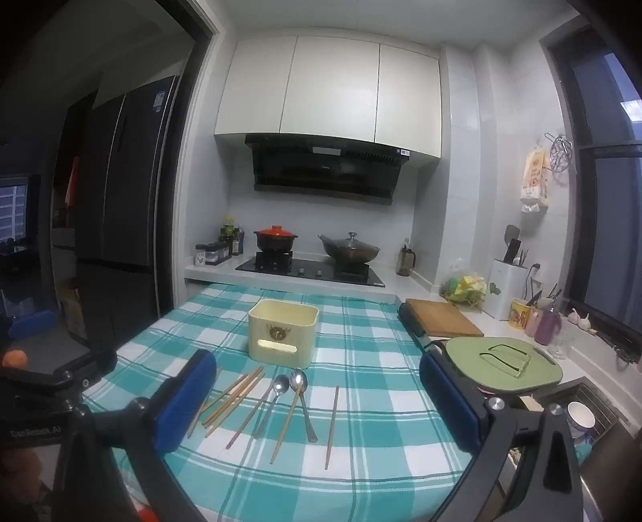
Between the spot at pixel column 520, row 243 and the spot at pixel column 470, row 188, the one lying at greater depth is the spot at pixel column 470, row 188.
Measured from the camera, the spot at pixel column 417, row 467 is 11.7 in away.
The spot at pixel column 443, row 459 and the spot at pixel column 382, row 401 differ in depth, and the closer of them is the spot at pixel column 443, row 459.
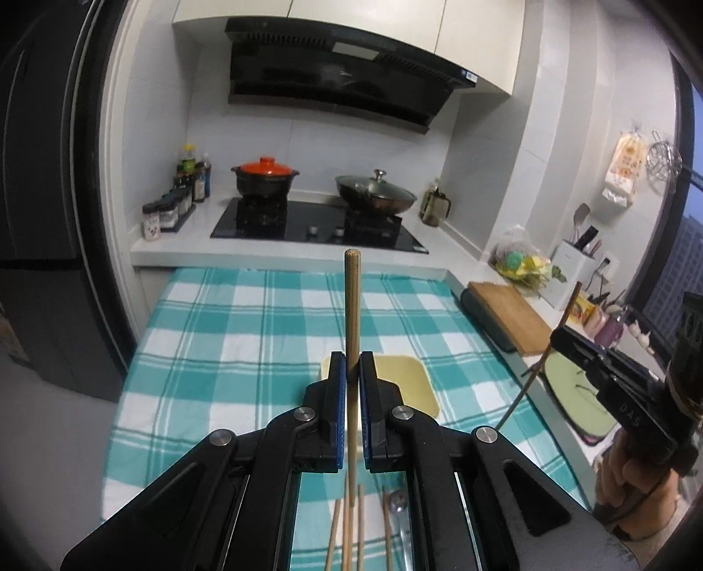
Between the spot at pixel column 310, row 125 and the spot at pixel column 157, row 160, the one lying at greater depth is the spot at pixel column 310, row 125.
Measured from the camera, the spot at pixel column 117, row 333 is 25.9 in away.
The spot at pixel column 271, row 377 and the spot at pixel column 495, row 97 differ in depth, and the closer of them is the spot at pixel column 271, row 377.
